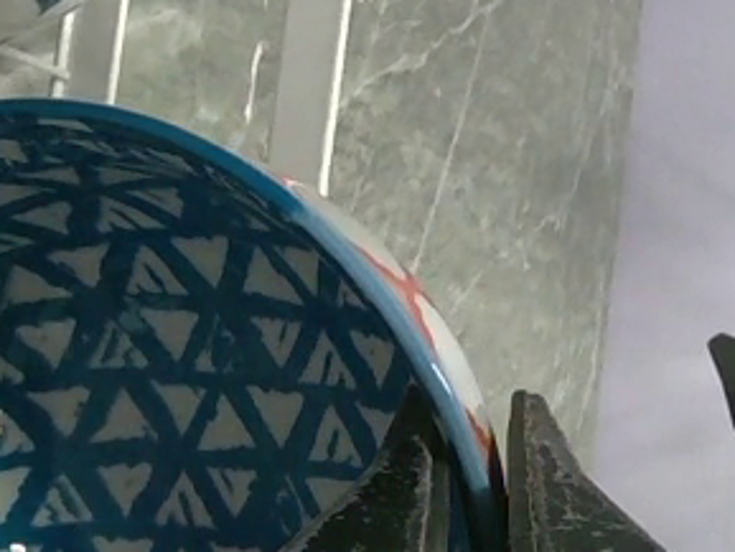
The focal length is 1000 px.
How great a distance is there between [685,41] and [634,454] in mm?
402

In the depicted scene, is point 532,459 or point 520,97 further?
point 520,97

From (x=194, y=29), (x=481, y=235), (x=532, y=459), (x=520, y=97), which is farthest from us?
(x=520, y=97)

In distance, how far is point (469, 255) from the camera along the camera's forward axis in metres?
0.572

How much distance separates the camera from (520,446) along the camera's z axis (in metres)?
0.113

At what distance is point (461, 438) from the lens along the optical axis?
0.386 feet

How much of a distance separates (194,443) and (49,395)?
0.093 feet

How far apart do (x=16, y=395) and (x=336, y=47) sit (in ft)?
0.292

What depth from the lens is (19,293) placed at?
182mm

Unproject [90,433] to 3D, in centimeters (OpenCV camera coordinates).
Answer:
(-4.9, 2.9, 18.7)

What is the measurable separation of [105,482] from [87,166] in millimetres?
61

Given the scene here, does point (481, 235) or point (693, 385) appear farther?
point (693, 385)

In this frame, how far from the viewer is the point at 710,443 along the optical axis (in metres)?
0.882

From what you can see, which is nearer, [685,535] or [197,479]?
[197,479]

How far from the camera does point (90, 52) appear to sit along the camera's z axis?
27.7 centimetres

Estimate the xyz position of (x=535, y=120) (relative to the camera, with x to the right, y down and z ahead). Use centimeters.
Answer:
(11.3, -10.4, 65.8)

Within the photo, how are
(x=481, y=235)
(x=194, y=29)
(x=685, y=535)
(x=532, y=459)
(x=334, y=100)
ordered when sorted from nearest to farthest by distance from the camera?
(x=532, y=459), (x=334, y=100), (x=194, y=29), (x=481, y=235), (x=685, y=535)

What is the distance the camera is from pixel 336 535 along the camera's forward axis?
9.0cm

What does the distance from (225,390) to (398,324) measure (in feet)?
0.215

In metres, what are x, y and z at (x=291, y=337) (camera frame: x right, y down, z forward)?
(-0.012, 0.010, 0.169)

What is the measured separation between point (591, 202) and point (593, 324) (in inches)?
4.46

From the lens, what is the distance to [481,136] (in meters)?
0.573

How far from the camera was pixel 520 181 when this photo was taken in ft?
2.103
